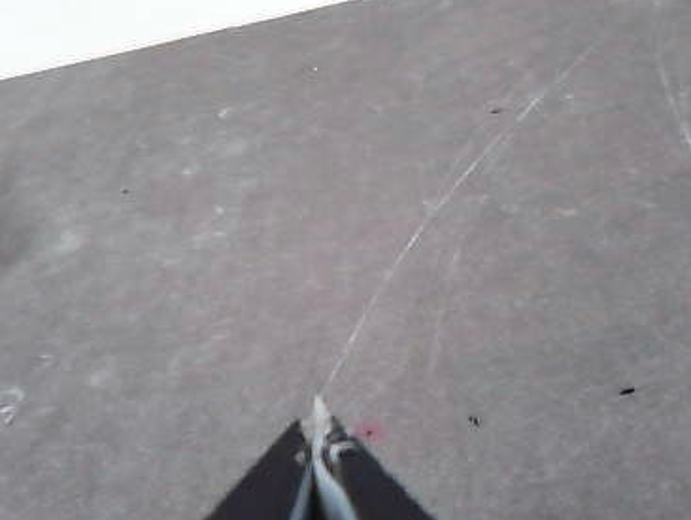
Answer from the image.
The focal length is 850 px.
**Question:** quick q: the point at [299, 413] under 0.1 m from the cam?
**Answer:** no

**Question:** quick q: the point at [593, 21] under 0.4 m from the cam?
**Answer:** no

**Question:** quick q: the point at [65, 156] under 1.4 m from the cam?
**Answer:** yes

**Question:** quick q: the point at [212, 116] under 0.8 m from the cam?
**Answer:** yes

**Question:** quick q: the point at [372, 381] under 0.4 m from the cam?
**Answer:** yes

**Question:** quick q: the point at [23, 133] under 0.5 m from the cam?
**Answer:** no

